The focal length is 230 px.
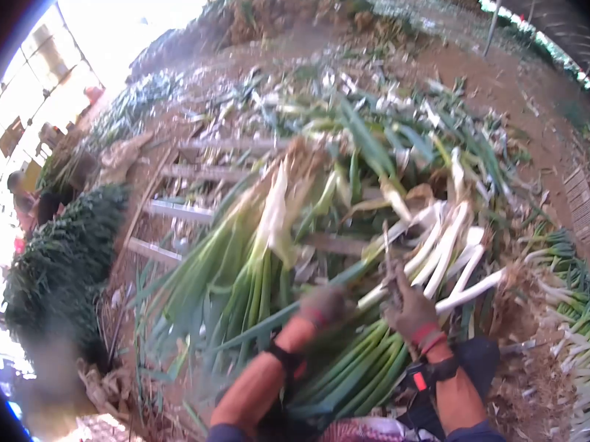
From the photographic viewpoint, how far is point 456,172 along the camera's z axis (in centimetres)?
56.2

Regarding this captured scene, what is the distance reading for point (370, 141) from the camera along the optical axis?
2.269 feet

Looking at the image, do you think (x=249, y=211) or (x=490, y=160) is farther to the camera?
(x=490, y=160)

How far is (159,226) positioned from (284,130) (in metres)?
0.895

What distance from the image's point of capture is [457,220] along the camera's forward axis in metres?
0.480

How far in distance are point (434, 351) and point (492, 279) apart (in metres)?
0.244

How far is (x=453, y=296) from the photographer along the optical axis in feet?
1.391

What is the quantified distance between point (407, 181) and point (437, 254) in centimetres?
29.0

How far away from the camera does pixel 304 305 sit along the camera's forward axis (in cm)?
43.8

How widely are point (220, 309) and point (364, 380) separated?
403 millimetres

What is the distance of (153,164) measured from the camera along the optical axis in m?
1.422

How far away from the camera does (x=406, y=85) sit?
4.169ft

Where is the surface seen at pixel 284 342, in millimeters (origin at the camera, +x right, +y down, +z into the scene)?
(-21, 202, 340)

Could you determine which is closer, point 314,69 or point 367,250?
point 367,250

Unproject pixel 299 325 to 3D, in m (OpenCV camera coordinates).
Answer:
(0.005, 0.179, 0.362)

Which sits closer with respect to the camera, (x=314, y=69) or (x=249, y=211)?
(x=249, y=211)

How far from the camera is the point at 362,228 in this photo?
80.9cm

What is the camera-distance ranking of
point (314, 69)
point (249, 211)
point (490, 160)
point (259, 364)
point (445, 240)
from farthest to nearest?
1. point (314, 69)
2. point (490, 160)
3. point (249, 211)
4. point (445, 240)
5. point (259, 364)

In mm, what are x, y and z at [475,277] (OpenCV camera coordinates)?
(681, 206, 641)

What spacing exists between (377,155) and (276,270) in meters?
0.467

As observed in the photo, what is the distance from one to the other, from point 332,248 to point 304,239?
20.5 cm

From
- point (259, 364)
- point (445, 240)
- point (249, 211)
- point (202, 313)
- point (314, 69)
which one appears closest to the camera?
point (259, 364)

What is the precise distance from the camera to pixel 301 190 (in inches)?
25.47
